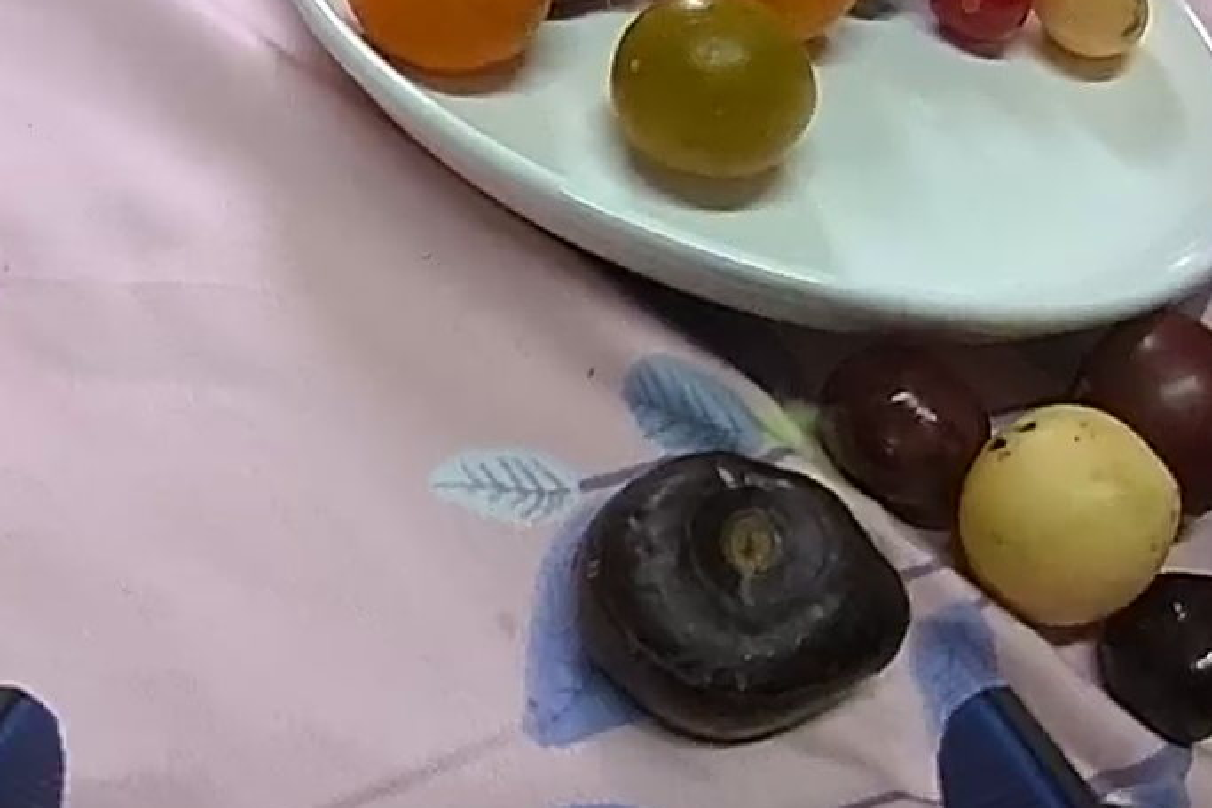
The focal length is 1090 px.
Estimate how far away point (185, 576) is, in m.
0.163
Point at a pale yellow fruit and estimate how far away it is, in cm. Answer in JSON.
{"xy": [1069, 508], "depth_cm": 15.0}
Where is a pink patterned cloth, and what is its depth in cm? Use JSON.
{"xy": [142, 411], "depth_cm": 18.0}
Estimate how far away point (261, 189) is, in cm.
21.5
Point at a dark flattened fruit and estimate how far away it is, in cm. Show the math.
Pixel: (737, 592)
Opposite edges: (633, 476), (821, 714)
Apparent size = sqrt((821 - 633)^2 + (714 - 476)^2) = 303 px
Physical size ≈ 4.5 cm
Distance = focal length * physical size / apparent size = 1090 * 4.5 / 303 = 16.2 cm
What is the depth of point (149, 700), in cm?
14.9
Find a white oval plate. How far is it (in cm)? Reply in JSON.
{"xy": [994, 215], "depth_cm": 23.0}
